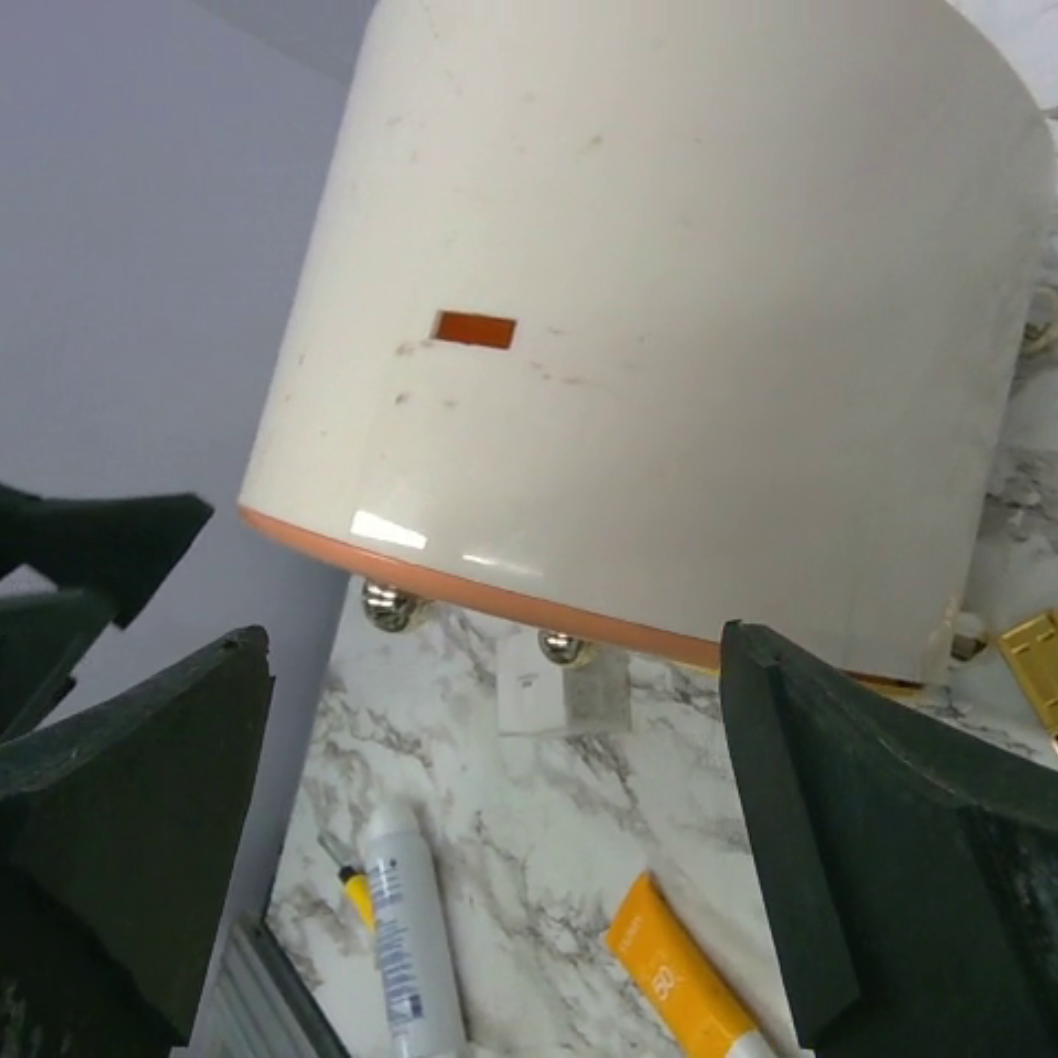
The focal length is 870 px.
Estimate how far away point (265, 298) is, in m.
0.714
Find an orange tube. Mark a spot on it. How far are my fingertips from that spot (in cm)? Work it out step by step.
Where the fingertips would meet: pixel (497, 648), depth ≈ 14.9 cm
Orange tube: pixel (649, 942), depth ≈ 41.3 cm
Forward = object depth - fingertip depth = 41.3 - 14.9 = 26.4 cm
Right of the fingertips ≈ 6.2 cm
Down from the fingertips ≈ 17.6 cm
Straight-line distance = sqrt(forward^2 + right^2 + down^2) = sqrt(26.4^2 + 6.2^2 + 17.6^2) = 32.3 cm
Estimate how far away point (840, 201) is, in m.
0.200
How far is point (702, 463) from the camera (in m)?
0.197
